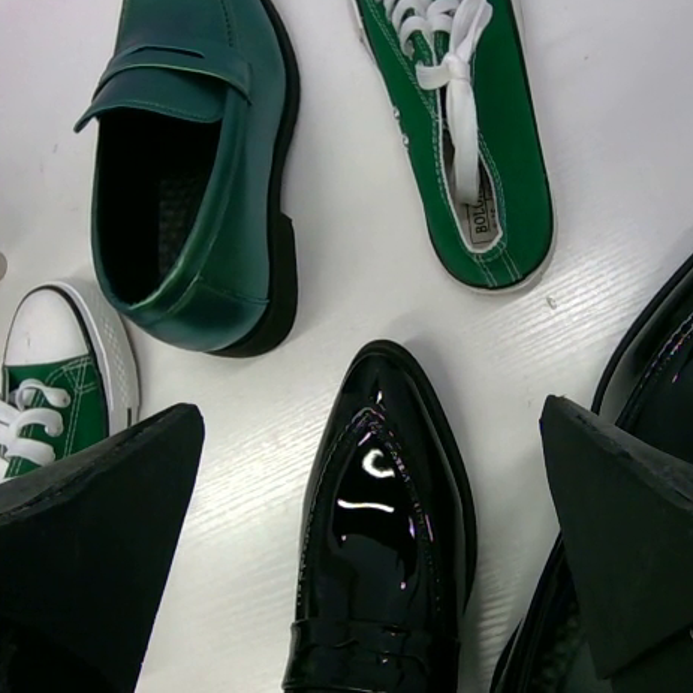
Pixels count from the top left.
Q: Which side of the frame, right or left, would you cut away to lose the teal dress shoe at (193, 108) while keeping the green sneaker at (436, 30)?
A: Left.
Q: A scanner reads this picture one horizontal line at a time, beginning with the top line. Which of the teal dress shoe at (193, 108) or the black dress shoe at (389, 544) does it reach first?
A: The teal dress shoe.
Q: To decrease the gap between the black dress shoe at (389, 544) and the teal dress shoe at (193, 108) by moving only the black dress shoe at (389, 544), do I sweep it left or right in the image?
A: Left.
